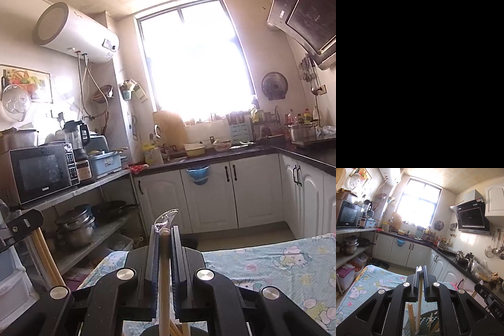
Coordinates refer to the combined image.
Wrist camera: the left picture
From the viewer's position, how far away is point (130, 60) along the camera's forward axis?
90.89 inches

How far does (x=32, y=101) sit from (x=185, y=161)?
4.419 ft

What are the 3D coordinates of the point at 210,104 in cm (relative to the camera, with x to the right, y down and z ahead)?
(46.7, -69.1, 223.4)

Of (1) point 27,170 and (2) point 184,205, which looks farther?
(2) point 184,205

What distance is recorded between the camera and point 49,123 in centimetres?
148.5

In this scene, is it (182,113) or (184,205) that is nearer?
(184,205)

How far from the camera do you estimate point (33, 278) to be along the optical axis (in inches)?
31.77

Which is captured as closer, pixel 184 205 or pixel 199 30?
pixel 184 205

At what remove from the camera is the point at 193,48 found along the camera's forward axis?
86.90 inches

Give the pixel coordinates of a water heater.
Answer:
(75,32)

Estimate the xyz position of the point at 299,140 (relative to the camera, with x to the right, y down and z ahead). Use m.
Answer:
(0.970, -0.217, 1.356)

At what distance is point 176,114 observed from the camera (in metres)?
2.301

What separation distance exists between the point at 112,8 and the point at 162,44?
79.6cm

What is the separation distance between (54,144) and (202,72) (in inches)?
70.65

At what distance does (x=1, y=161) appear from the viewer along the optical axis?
79.5 cm

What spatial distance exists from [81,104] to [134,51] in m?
0.989

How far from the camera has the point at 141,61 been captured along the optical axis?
229.1 centimetres

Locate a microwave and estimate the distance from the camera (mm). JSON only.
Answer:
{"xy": [41, 171], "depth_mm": 961}

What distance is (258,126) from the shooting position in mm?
1971
